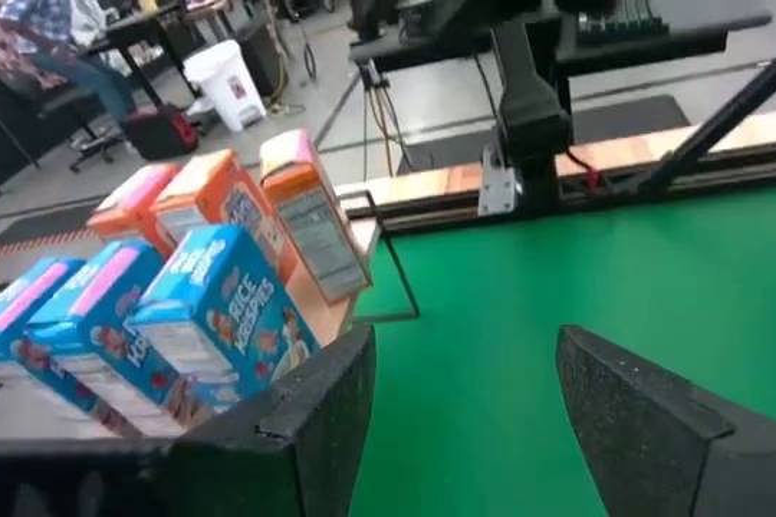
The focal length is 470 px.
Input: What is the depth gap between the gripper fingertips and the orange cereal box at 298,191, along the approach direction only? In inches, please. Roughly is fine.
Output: 9 inches
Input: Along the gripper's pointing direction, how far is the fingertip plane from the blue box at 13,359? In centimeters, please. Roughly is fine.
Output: 14 centimeters
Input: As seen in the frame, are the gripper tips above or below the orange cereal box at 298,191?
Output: Below
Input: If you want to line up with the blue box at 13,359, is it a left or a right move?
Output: Left
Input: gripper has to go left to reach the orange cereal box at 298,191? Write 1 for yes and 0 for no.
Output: 1
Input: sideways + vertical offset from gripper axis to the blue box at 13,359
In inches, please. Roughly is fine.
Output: Left by 10 inches, then down by 4 inches
